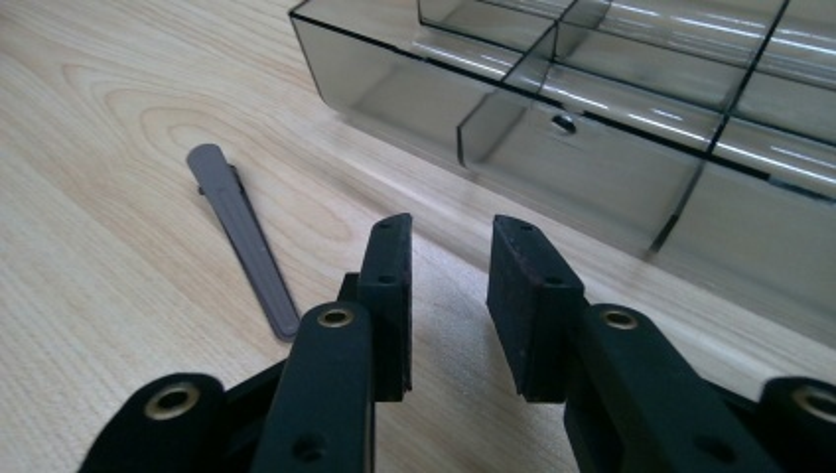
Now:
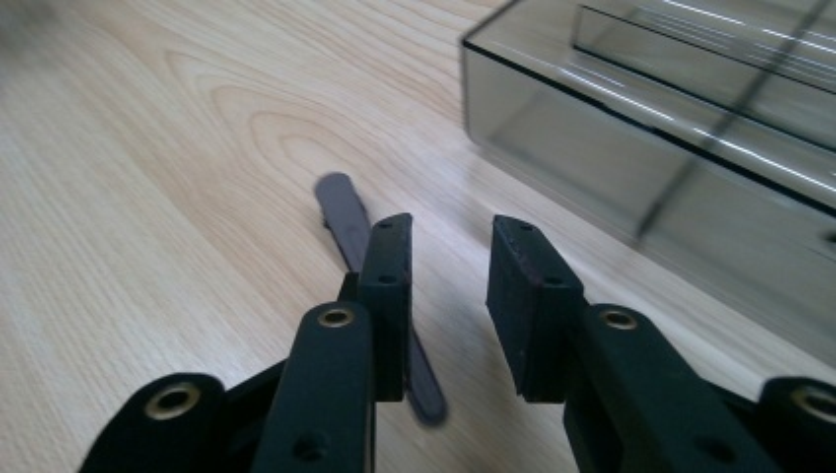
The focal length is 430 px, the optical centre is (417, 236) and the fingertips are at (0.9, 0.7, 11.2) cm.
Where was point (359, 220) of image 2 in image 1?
[229, 183]
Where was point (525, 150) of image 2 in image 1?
[384, 113]
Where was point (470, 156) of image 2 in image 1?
[337, 124]
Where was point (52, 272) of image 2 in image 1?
out of view
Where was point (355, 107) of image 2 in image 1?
[237, 95]
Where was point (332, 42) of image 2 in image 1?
[219, 43]
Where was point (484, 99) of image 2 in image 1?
[334, 68]
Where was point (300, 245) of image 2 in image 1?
[182, 213]
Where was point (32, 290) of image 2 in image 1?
out of view
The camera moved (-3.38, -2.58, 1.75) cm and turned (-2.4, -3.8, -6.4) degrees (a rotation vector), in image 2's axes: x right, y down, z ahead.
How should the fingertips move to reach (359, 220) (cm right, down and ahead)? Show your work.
In image 1: (229, 183)
Lens distortion: small
Corrected for the turn = (229, 183) rotated by (2.4, 3.8, 6.4) degrees = (269, 148)
Disparity in x = 269 - 359 = -90 px
Pixels from centre = 269 - 417 = -148 px
Depth = (focal length · move right - pixels from centre · move ahead) / disparity = (430 · (-3.38) - (-148) · 1.75) / (-90) = (-1453.4 - (-259)) / (-90) = -1194.4 / (-90) = 13.3 cm
Right of the camera = (x - centre x) · depth / focal length = (359 - 417) · 13.3 / 430 = -1.8 cm
Down from the camera = (y - centre y) · depth / focal length = (220 - 236) · 13.3 / 430 = -0.5 cm
Offset = (right, down, depth) - fingertips = (-1.8, -0.5, 13.3) - (0.9, 0.7, 11.2) = (-2.7, -1.2, 2.1) cm
Between the fingers? no
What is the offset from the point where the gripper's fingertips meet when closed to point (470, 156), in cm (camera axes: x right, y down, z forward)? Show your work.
In image 1: (337, 124)
Lens distortion: small
Corrected for the turn = (337, 124) rotated by (2.4, 3.8, 6.4) degrees = (379, 99)
Disparity in x = 379 - 470 = -91 px
Pixels from centre = 379 - 417 = -38 px
Depth = (focal length · move right - pixels from centre · move ahead) / disparity = (430 · (-3.38) - (-38) · 1.75) / (-91) = (-1453.4 - (-66.5)) / (-91) = -1386.9 / (-91) = 15.2 cm
Right of the camera = (x - centre x) · depth / focal length = (470 - 417) · 15.2 / 430 = 1.9 cm
Down from the camera = (y - centre y) · depth / focal length = (156 - 236) · 15.2 / 430 = -2.8 cm
Offset = (right, down, depth) - fingertips = (1.9, -2.8, 15.2) - (0.9, 0.7, 11.2) = (1.0, -3.5, 4.0) cm
Between the fingers? no
